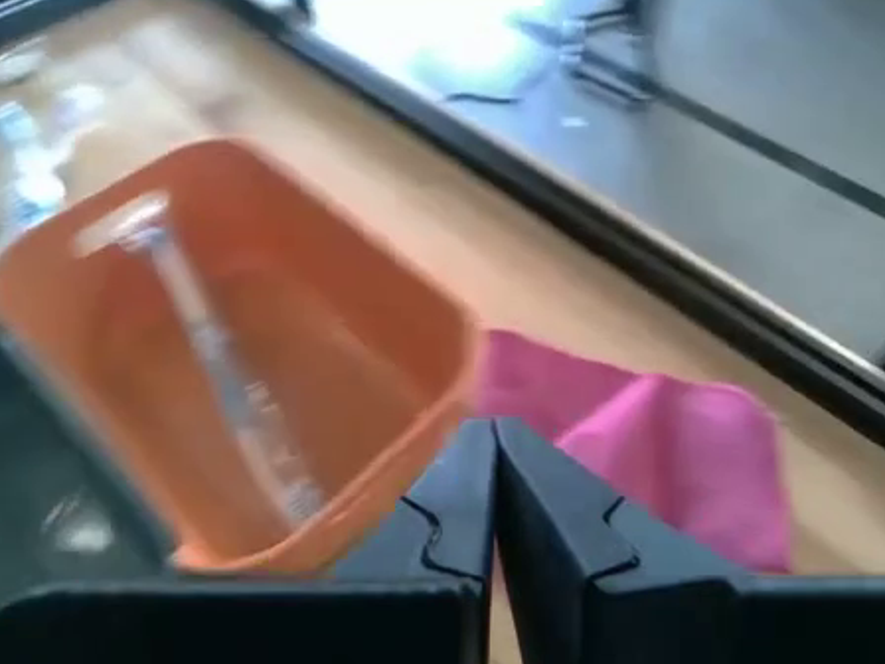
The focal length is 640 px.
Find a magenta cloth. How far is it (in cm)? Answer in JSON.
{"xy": [674, 437], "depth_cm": 29.4}
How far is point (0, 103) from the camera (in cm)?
47.5
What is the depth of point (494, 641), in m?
0.261
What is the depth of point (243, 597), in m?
0.034
